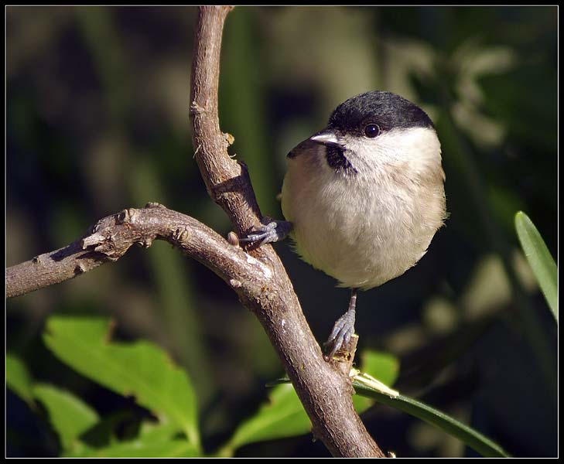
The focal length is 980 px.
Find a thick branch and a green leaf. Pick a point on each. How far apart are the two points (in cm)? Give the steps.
Thick branch: pixel (274, 288), depth ≈ 30.6 cm
Green leaf: pixel (433, 419), depth ≈ 30.6 cm
Offset across the image ≈ 6.4 cm
Depth offset = 30.6 − 30.6 = 0.0 cm
Distance = √(offset across the image² + depth offset²) = √(6.4² + 0.0²) = 6.4 cm
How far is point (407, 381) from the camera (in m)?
0.40
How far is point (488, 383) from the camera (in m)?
0.44
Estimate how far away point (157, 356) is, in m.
0.38
